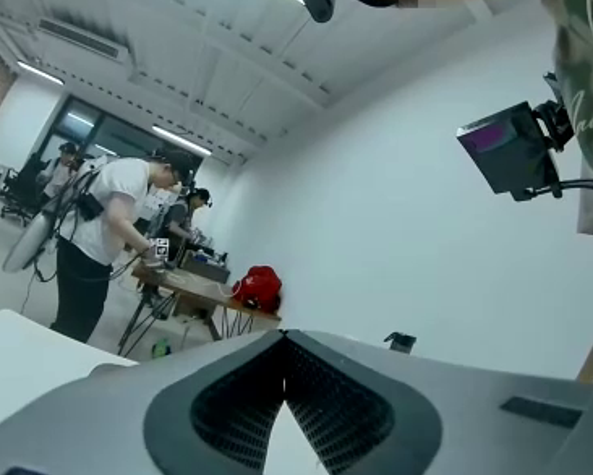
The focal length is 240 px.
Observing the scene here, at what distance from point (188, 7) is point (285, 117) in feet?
6.148

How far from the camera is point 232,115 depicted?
3.623 metres

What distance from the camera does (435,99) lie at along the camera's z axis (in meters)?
1.220

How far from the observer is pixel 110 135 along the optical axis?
12.061ft

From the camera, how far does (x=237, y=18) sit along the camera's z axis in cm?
171.5

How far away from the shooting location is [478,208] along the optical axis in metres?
0.861

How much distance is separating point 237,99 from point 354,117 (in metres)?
2.005

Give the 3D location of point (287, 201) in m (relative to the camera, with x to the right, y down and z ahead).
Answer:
(-0.088, -0.357, 2.436)

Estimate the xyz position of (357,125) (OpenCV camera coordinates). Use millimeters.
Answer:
(505, -904, 1857)

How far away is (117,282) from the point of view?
274.4 cm

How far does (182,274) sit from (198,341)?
1.087 m

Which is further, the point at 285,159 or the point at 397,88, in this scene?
the point at 285,159

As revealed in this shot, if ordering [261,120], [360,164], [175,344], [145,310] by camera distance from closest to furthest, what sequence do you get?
[360,164] → [175,344] → [145,310] → [261,120]

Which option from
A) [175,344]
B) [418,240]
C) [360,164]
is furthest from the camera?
[175,344]

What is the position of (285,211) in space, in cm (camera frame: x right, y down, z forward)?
(-10.2, -25.1, 237.0)

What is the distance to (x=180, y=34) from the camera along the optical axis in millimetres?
2034

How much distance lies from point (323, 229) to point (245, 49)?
6.301 ft

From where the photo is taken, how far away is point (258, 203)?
3.212 m

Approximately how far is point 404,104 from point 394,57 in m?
0.689

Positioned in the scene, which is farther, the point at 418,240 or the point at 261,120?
the point at 261,120

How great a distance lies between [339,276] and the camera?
141.9 centimetres

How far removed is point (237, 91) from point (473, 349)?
3.513m

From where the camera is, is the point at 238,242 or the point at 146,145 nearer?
the point at 238,242
